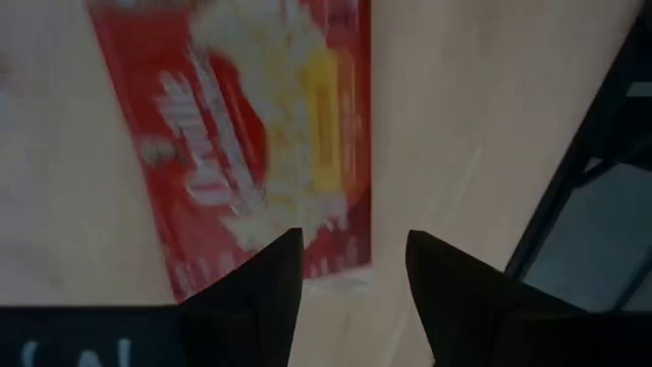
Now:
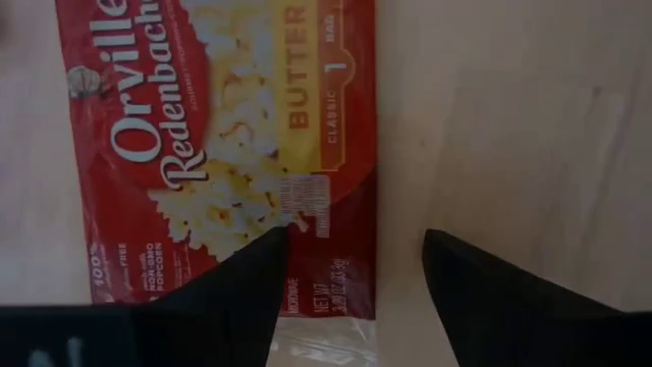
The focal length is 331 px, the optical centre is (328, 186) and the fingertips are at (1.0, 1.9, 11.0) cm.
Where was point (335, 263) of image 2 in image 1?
[350, 241]
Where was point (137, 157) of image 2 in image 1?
[210, 201]
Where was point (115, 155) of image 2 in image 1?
[190, 198]
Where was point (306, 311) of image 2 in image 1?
[331, 270]
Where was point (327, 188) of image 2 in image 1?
[345, 199]
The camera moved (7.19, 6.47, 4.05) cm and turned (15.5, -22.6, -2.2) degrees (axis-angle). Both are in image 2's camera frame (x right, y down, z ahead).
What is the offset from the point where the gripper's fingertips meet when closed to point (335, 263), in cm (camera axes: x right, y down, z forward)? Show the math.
In image 1: (350, 241)
Lens distortion: small
Without the rotation = (350, 241) rotated by (-15.5, 22.6, 2.2) degrees = (498, 358)
Disparity in x = 498 - 335 = 163 px
Pixels from centre = 498 - 328 = 170 px
Depth = (focal length * move right - pixels from centre * move ahead) / disparity = (331 * 7.19 - 170 * 4.05) / 163 = (2379.89 - 688.5) / 163 = 1691.39 / 163 = 10.4 cm
Right of the camera = (x - centre x) * depth / focal length = (335 - 328) * 10.4 / 331 = 0.2 cm
Down from the camera = (y - centre y) * depth / focal length = (263 - 186) * 10.4 / 331 = 2.4 cm
From the fingertips = (right, down, depth) - fingertips = (0.2, 2.4, 10.4) - (1.0, 1.9, 11.0) = (-0.8, 0.5, -0.6) cm
If I closed now, would that point be between the fingertips? yes
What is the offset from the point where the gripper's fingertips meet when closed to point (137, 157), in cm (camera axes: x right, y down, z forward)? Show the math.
In image 1: (210, 201)
Lens distortion: small
Without the rotation = (210, 201) rotated by (-15.5, 22.6, 2.2) degrees = (341, 289)
Disparity in x = 341 - 137 = 204 px
Pixels from centre = 341 - 328 = 13 px
Depth = (focal length * move right - pixels from centre * move ahead) / disparity = (331 * 7.19 - 13 * 4.05) / 204 = (2379.89 - 52.65) / 204 = 2327.24 / 204 = 11.4 cm
Right of the camera = (x - centre x) * depth / focal length = (137 - 328) * 11.4 / 331 = -6.6 cm
Down from the camera = (y - centre y) * depth / focal length = (157 - 186) * 11.4 / 331 = -1.0 cm
From the fingertips = (right, down, depth) - fingertips = (-6.6, -1.0, 11.4) - (1.0, 1.9, 11.0) = (-7.6, -2.9, 0.4) cm
If I closed now, would that point be between the fingertips? no
